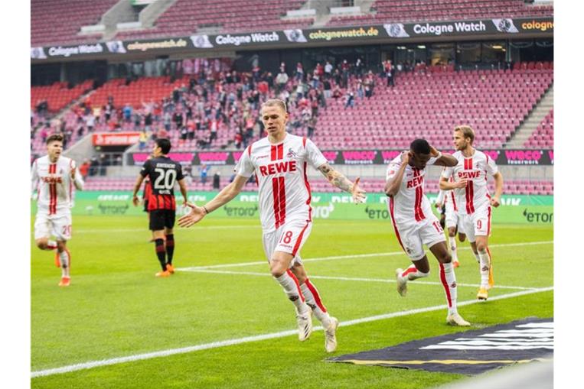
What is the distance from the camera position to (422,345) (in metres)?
8.44

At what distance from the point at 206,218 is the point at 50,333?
84.9 feet

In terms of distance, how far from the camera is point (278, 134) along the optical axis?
8.23 m

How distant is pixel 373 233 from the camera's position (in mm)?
26686

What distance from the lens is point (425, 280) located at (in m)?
14.7

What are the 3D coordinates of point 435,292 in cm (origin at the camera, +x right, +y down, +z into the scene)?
(202, 138, 1313)

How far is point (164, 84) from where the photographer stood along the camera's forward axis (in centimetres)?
5651

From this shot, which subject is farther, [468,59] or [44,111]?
[44,111]

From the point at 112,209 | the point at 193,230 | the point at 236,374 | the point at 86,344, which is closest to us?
the point at 236,374

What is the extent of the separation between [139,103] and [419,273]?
47.6 metres

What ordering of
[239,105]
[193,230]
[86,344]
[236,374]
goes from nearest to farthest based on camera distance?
[236,374]
[86,344]
[193,230]
[239,105]

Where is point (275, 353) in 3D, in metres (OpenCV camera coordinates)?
(-0.15, 1.40, 8.22)

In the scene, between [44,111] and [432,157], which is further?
[44,111]

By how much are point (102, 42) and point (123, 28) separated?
2637mm

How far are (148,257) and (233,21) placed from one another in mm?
36013

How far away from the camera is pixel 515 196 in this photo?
32247 millimetres

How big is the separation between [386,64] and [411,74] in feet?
4.76

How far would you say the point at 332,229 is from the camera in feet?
93.6

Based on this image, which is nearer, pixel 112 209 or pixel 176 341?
pixel 176 341

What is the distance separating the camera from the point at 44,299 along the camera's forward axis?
42.3ft

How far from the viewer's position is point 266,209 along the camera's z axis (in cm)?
841

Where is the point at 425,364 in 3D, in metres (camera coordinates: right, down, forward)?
(1.05, 1.34, 7.31)

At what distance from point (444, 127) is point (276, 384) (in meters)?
37.4
